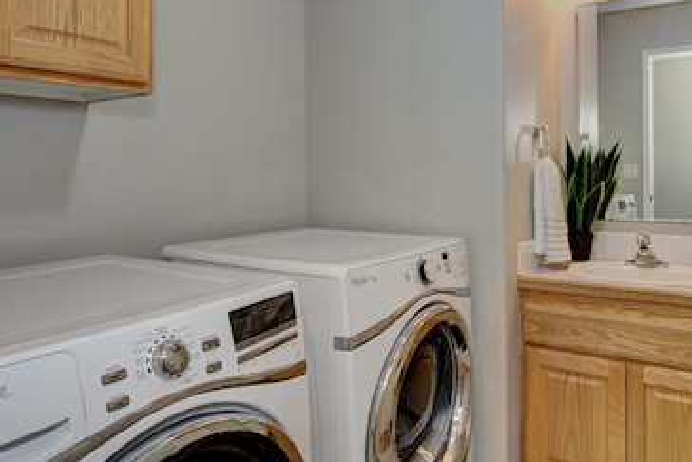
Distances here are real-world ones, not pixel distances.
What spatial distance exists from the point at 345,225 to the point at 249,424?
1.31m

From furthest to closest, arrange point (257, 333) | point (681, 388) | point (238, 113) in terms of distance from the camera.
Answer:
point (238, 113), point (681, 388), point (257, 333)

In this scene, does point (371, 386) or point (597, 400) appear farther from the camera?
point (597, 400)

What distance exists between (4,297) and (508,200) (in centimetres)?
147

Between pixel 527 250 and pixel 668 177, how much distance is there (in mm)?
712

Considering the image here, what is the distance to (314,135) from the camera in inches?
93.6

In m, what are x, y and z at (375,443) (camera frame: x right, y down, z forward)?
(0.07, 0.50, 1.38)

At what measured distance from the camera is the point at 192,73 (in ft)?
6.35

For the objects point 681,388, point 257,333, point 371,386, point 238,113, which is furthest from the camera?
point 238,113

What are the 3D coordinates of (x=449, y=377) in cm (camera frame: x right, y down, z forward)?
(34, 47, 185)

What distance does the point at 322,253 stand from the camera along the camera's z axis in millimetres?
1573

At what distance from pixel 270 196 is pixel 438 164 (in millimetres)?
702

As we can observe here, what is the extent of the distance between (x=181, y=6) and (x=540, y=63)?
1.41 metres

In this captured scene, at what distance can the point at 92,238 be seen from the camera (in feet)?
5.64

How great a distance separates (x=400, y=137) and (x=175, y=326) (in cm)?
135

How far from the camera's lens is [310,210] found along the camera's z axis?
7.93 feet

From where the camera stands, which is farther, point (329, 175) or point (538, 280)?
point (329, 175)

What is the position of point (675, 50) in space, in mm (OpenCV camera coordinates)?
(1358, -742, 2121)

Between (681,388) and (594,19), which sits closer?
(681,388)

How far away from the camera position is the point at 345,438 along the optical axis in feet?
4.34

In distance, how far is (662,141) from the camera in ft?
7.14

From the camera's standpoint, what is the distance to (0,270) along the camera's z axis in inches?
56.7

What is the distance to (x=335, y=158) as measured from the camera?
2.32 m
